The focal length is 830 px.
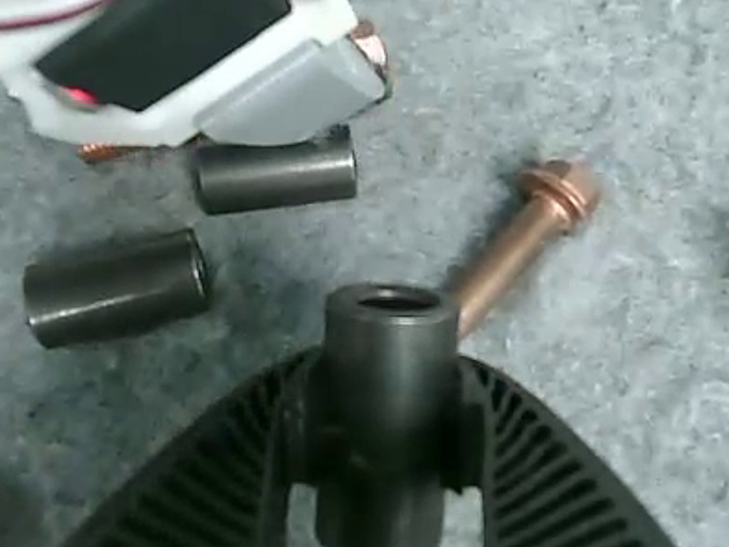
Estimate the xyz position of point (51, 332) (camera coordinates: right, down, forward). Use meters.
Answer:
(-0.060, 0.011, 0.168)

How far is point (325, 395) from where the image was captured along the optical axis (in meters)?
0.12

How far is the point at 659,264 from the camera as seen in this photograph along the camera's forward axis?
0.606 ft

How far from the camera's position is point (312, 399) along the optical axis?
117mm

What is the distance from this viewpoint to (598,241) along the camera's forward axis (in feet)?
0.61

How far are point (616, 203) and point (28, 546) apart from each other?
140mm

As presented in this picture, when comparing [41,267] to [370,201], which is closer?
[41,267]

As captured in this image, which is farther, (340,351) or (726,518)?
(726,518)

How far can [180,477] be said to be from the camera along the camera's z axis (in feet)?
0.32

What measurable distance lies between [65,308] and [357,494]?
0.263 ft

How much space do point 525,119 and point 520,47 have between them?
0.02 meters

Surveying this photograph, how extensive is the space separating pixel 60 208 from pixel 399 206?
75 millimetres

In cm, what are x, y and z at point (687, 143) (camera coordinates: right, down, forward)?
(7.9, -3.2, 19.7)

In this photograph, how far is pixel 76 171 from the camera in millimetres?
195

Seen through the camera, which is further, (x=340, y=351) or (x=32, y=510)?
(x=32, y=510)

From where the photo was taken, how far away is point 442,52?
0.21 metres

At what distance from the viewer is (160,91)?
12.4cm

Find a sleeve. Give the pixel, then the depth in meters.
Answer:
[383,470], 0.114 meters
